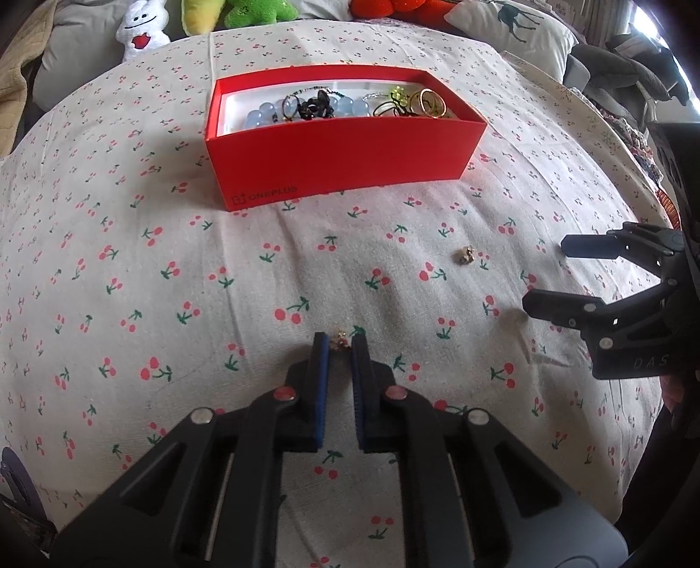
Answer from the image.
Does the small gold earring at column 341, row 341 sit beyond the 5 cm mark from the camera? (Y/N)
Y.
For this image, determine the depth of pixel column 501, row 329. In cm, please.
About 12.9 cm.
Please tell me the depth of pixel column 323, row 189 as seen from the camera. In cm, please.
About 16.7 cm.
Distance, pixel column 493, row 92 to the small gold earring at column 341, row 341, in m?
About 0.457 m.
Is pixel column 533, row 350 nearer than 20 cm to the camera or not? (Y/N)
Y.
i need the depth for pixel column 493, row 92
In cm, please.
About 31.2 cm.
